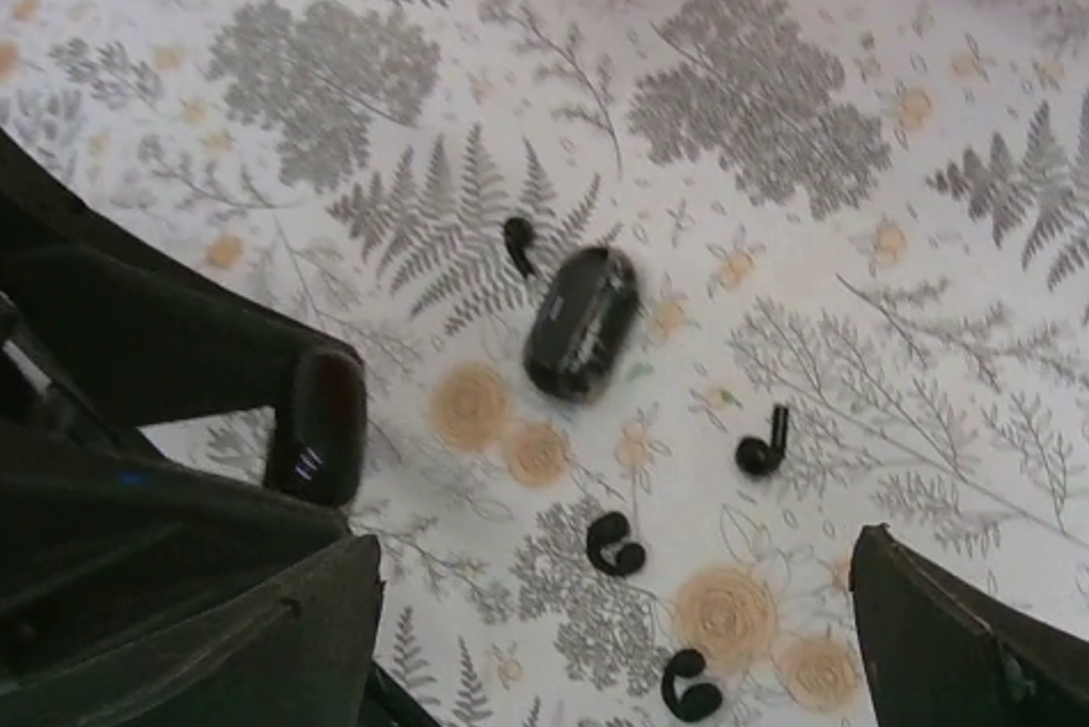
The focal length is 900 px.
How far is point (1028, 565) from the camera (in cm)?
32.0
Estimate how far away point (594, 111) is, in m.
0.41
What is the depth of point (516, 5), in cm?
44.2
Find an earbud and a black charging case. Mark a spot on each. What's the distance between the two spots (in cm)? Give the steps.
Earbud: pixel (620, 560), depth ≈ 35.8 cm
Black charging case: pixel (590, 303), depth ≈ 36.8 cm
Difference across the image ≈ 10.4 cm
Depth difference = 36.8 - 35.8 = 1.0 cm
Distance = sqrt(difference across the image^2 + depth difference^2) = sqrt(10.4^2 + 1.0^2) = 10.4 cm
